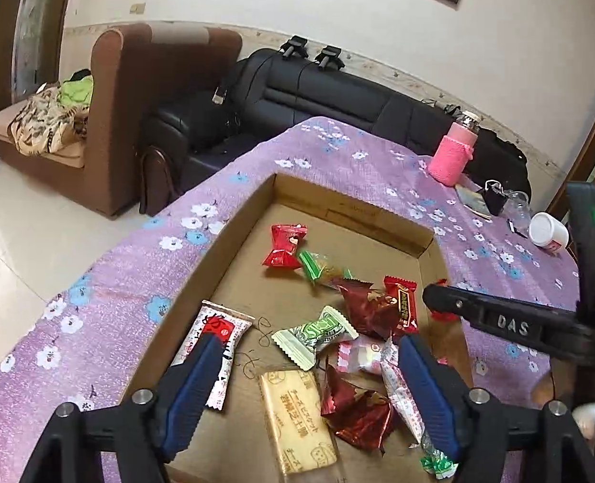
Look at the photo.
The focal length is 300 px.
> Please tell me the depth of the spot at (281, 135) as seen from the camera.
53.2 cm
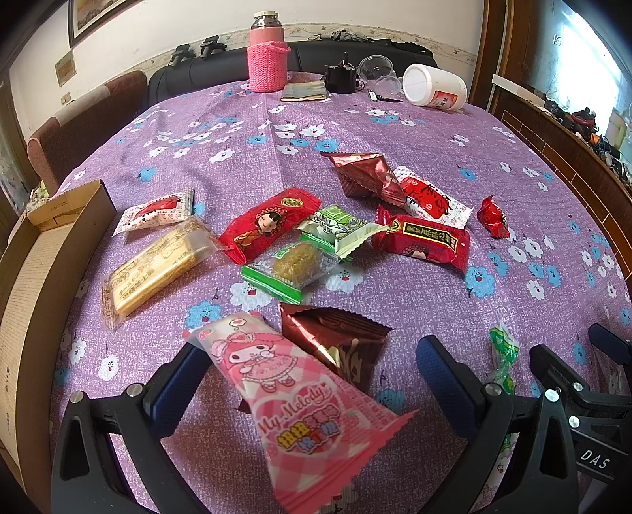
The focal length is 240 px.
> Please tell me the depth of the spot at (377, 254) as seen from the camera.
14.8 cm
